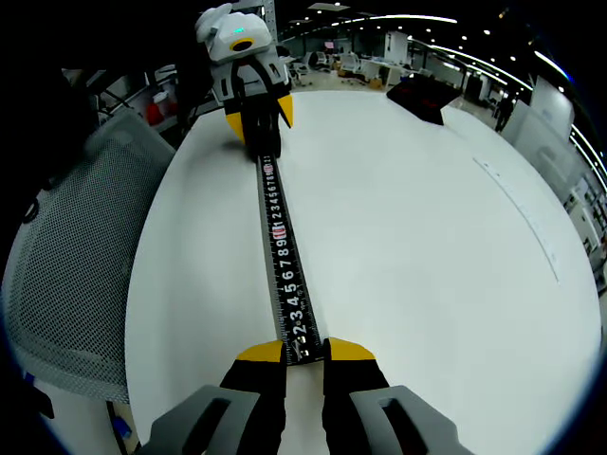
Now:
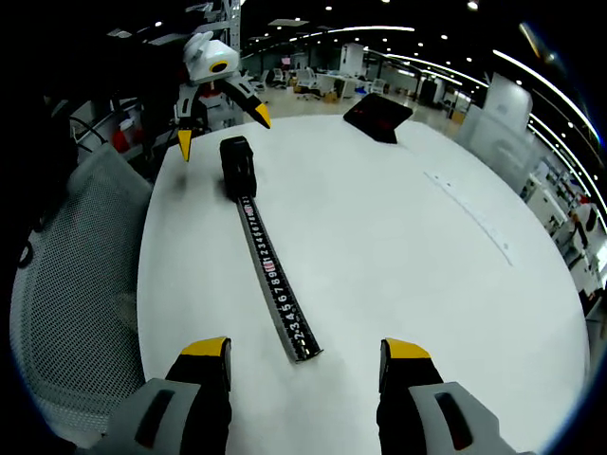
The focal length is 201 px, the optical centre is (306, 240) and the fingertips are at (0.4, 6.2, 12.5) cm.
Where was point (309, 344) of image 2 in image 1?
[310, 343]
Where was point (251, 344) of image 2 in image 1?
[242, 327]
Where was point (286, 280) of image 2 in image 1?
[297, 251]
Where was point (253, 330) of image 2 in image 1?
[247, 310]
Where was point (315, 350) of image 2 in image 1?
[316, 352]
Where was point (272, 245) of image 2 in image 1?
[287, 208]
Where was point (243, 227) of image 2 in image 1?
[257, 187]
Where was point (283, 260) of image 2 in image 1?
[299, 228]
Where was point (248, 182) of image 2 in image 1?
[269, 138]
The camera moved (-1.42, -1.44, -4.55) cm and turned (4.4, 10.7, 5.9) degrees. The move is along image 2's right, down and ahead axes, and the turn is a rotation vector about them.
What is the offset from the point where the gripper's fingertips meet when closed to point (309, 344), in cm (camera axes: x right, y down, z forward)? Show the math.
Match in image 1: (310, 343)
Lens distortion: small
Without the rotation = (310, 343) rotated by (-4.4, -10.7, -5.9) degrees = (284, 365)
Disparity in x = 284 - 309 = -25 px
Pixels from centre = 284 - 306 = -22 px
Depth = (focal length · move right - pixels from centre · move ahead) / disparity = (201 · (-1.42) - (-22) · (-4.55)) / (-25) = (-285.42 - 100.1) / (-25) = -385.52 / (-25) = 15.4 cm
Right of the camera ≈ 0.3 cm
Down from the camera ≈ 8.8 cm
Offset = (right, down, depth) - fingertips = (0.3, 8.8, 15.4) - (0.4, 6.2, 12.5) = (-0.1, 2.6, 2.9) cm
If I closed now, would that point be between the fingertips? no
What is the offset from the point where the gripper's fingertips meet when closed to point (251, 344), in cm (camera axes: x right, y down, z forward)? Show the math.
Match in image 1: (242, 327)
Lens distortion: large, but it has little effect on this depth
Without the rotation = (242, 327) rotated by (-4.4, -10.7, -5.9) degrees = (206, 363)
Disparity in x = 206 - 251 = -45 px
Pixels from centre = 206 - 306 = -100 px
Depth = (focal length · move right - pixels from centre · move ahead) / disparity = (201 · (-1.42) - (-100) · (-4.55)) / (-45) = (-285.42 - 455) / (-45) = -740.42 / (-45) = 16.5 cm
Right of the camera ≈ -5.0 cm
Down from the camera ≈ 9.8 cm
Offset = (right, down, depth) - fingertips = (-5.0, 9.8, 16.5) - (0.4, 6.2, 12.5) = (-5.4, 3.6, 4.0) cm
If I closed now, would that point be between the fingertips? no
